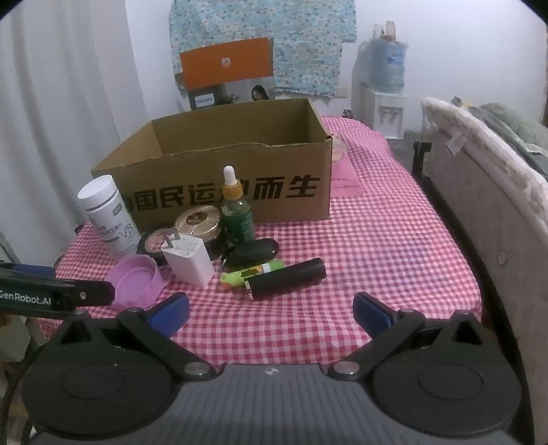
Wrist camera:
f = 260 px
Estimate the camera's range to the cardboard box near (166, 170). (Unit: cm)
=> That's 26.6 centimetres.
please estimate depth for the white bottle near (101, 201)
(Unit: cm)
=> The depth is 23.8 centimetres.
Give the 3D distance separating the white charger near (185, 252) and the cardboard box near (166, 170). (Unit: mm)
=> It's about 102 millimetres.
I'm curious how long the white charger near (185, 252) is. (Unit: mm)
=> Probably 65 millimetres.
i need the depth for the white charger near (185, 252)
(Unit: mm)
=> The camera is 232 millimetres from the white charger near (185, 252).
